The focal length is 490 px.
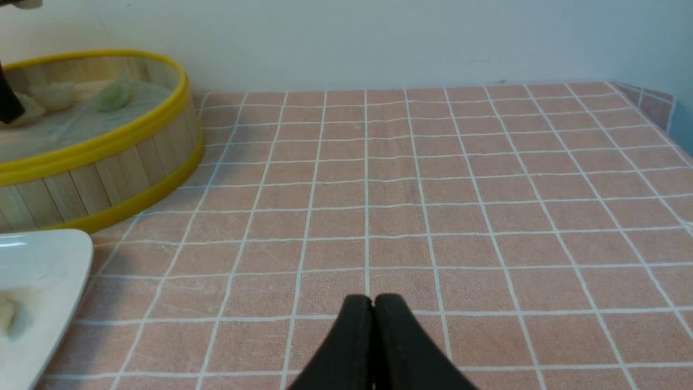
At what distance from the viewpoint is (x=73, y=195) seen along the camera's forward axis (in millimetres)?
381

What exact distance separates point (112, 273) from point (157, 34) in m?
0.335

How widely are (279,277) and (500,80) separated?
41.1cm

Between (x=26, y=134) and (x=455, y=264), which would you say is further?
(x=26, y=134)

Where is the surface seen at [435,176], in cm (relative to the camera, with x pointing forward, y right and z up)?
(45.1, 7.2, 2.5)

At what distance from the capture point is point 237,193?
44.3 cm

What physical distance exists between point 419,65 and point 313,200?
0.268 m

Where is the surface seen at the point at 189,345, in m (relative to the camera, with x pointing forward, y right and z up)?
(0.305, -0.104, -0.088)

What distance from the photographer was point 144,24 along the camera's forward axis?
572 millimetres

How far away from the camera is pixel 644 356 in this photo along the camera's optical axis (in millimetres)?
285

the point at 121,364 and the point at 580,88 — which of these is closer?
the point at 121,364

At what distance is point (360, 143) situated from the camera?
1.666ft

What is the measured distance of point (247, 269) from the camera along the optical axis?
0.359m

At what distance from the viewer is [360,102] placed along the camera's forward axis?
23.26 inches

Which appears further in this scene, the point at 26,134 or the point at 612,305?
the point at 26,134

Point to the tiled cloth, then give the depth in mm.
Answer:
[432, 189], 434 mm

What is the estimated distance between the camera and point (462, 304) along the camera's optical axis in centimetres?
32.1

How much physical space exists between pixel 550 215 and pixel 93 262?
35.7 cm
